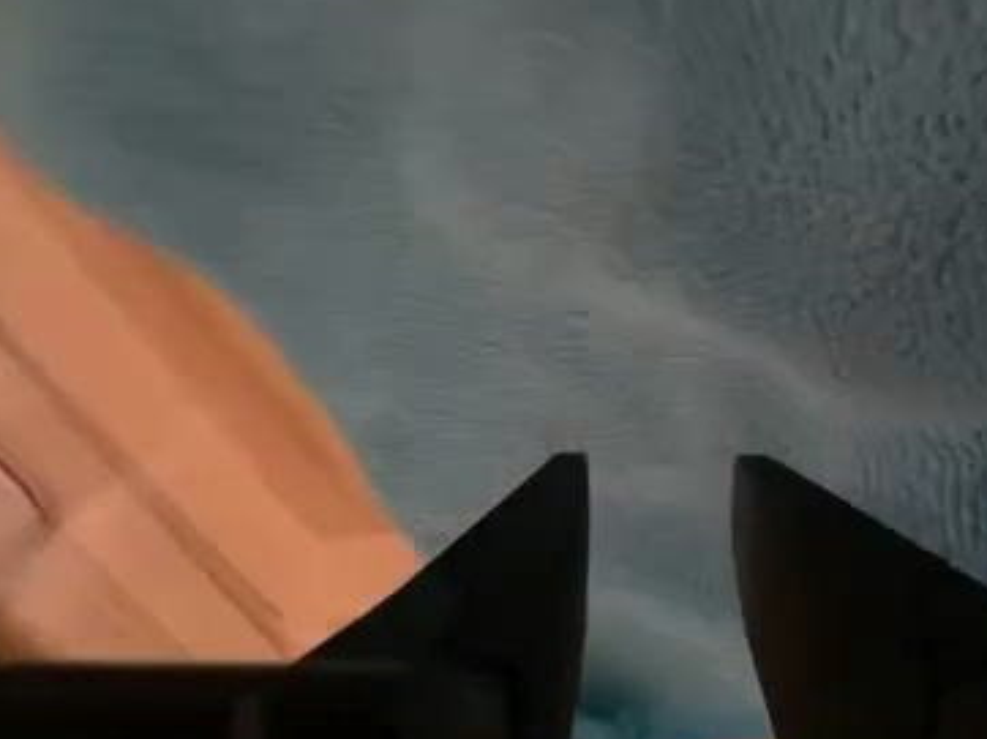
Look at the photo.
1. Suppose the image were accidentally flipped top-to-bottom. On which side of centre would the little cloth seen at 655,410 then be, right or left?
right
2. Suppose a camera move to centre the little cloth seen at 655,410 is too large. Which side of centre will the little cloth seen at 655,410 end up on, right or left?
left
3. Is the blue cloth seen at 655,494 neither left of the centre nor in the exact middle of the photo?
yes
